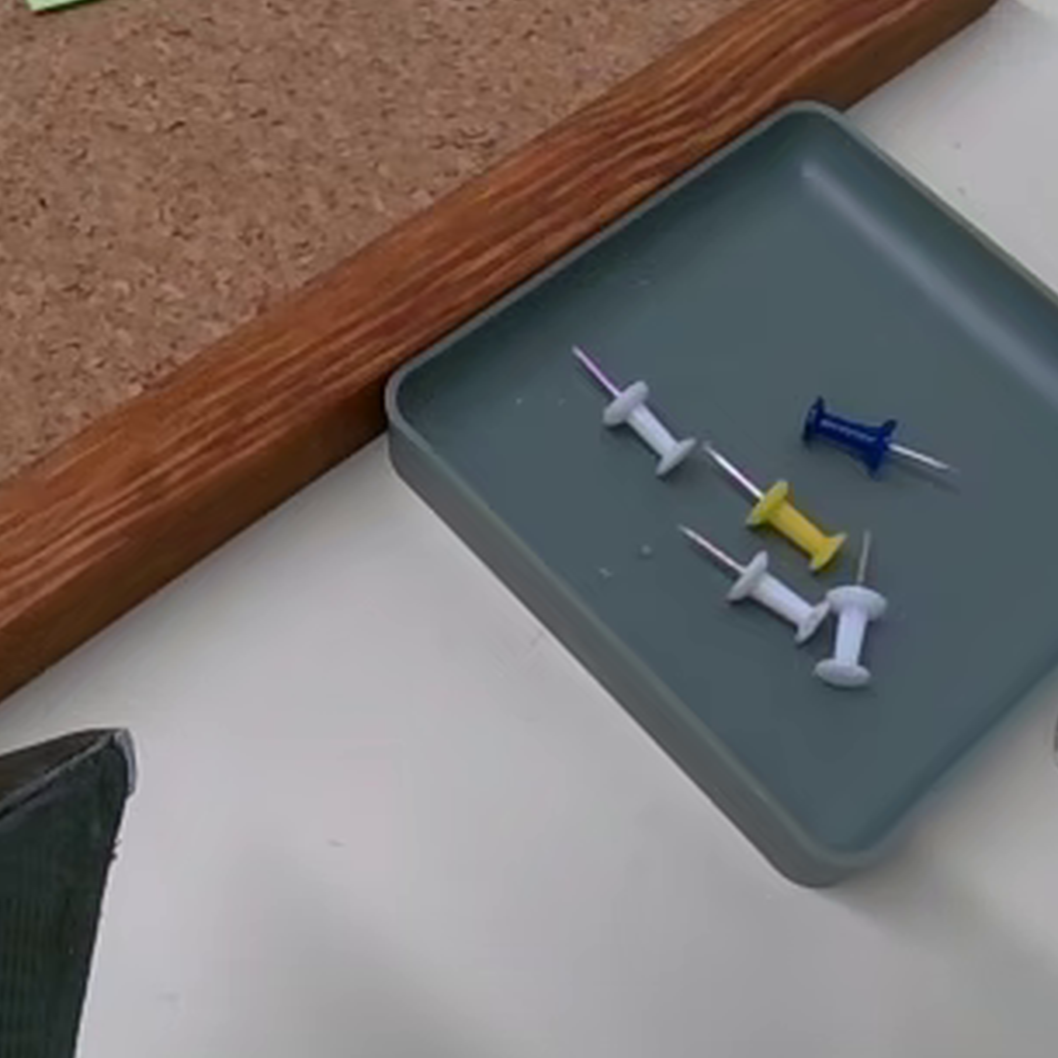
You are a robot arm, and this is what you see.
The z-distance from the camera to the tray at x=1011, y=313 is twenty-one centimetres.
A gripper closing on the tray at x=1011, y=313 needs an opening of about nine centimetres.
